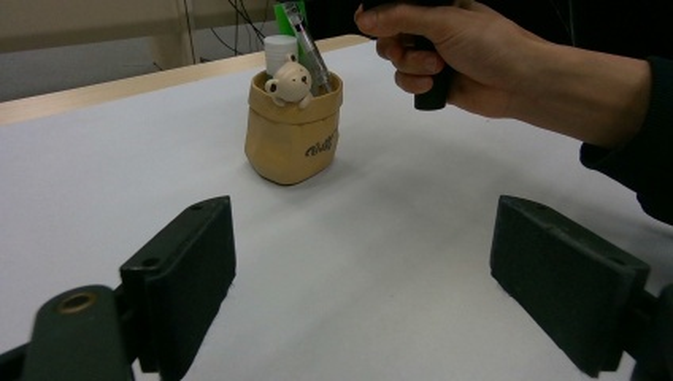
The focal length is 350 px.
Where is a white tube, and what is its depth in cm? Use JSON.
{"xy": [280, 53], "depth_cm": 24.9}
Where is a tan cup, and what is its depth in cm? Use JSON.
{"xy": [292, 132], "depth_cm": 26.6}
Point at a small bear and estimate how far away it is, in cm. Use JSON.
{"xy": [291, 81], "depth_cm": 23.4}
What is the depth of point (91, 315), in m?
0.06
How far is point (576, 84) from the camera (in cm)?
21.6
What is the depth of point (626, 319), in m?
0.06
